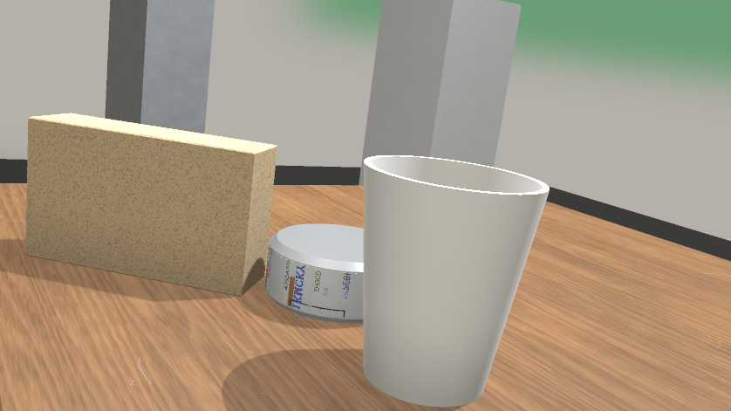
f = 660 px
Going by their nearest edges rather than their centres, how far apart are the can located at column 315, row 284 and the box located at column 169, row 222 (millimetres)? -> 6 mm.
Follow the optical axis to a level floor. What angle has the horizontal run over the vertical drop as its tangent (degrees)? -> 78 deg.
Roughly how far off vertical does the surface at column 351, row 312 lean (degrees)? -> 0 deg.
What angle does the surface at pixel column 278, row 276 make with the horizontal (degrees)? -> 90 deg.
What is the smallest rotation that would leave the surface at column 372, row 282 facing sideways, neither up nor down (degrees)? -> 7 deg.
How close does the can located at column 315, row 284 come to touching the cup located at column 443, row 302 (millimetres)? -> 25 mm.
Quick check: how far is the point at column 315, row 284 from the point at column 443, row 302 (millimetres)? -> 103 mm.
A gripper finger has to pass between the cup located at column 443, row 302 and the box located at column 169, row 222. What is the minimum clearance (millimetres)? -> 82 mm.
